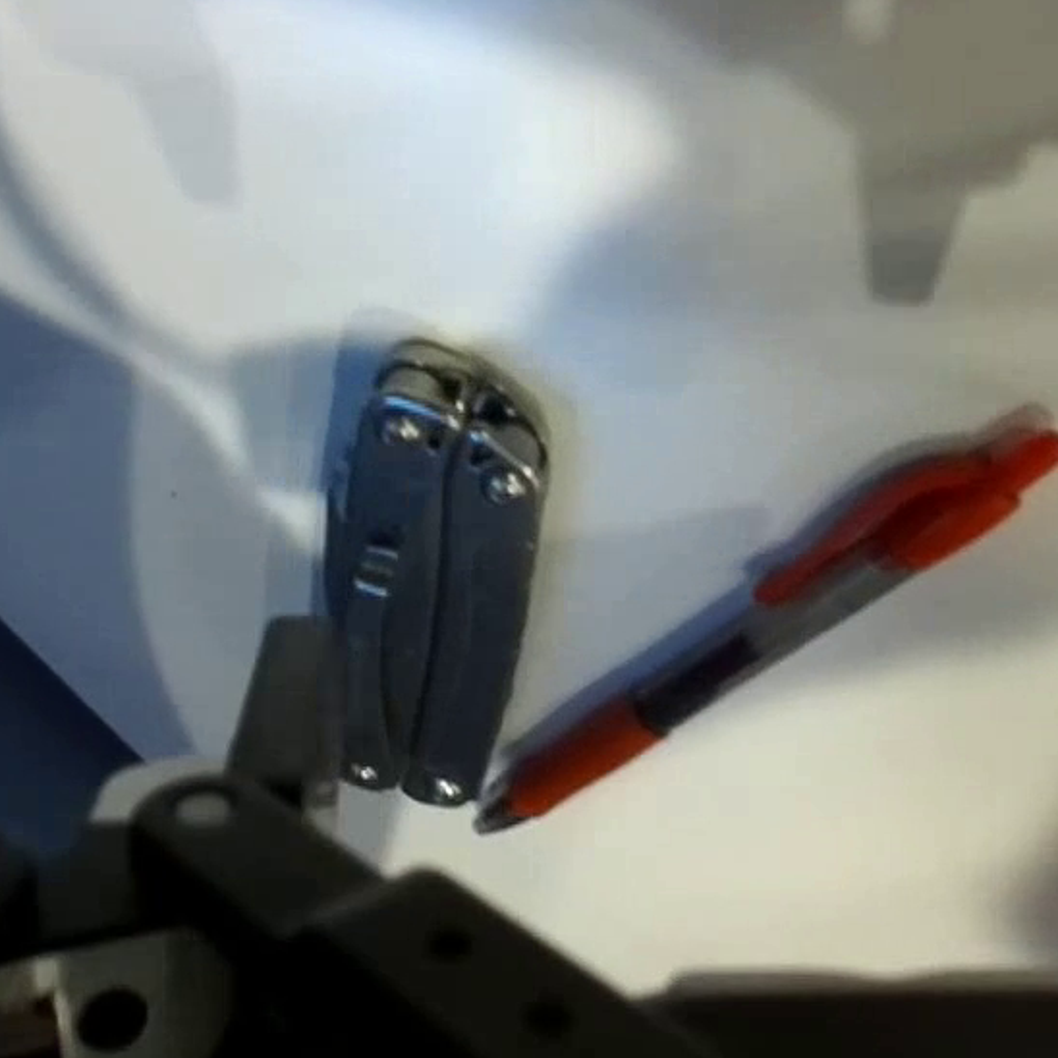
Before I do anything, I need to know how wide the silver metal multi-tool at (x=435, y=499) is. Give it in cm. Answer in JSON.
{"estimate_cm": 3.3}
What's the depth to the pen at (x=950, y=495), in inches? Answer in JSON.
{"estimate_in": 8.4}
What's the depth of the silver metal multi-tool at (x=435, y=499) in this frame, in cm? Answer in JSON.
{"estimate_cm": 21.7}
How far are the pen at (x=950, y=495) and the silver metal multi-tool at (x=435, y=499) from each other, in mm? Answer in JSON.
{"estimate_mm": 78}
